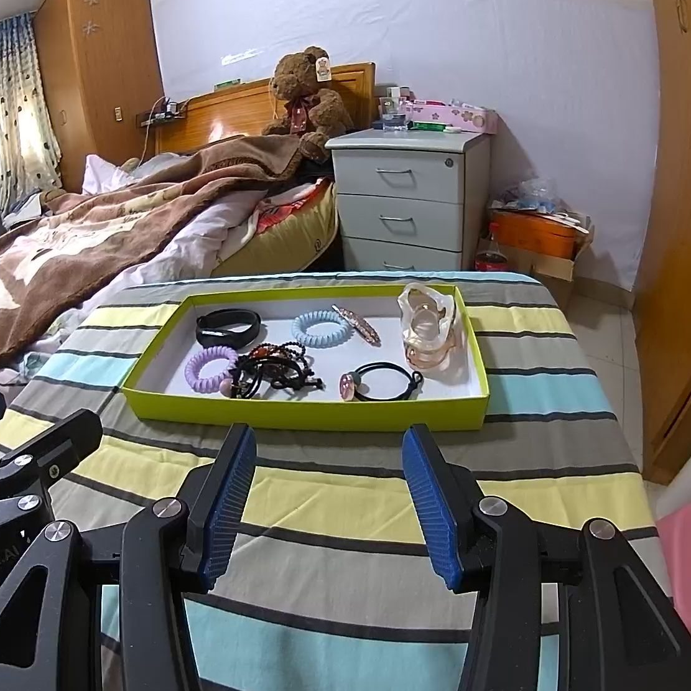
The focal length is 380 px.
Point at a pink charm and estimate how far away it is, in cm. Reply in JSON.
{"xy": [382, 384], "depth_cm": 29.9}
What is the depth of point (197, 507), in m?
0.078
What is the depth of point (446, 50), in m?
1.049
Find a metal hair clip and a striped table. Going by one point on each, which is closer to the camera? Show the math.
Metal hair clip: pixel (357, 322), depth ≈ 35.0 cm
Striped table: pixel (342, 636), depth ≈ 15.2 cm
Comparison: 15.2 < 35.0
Answer: striped table
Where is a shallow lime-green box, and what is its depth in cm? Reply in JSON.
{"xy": [305, 415], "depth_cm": 25.7}
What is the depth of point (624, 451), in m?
0.206
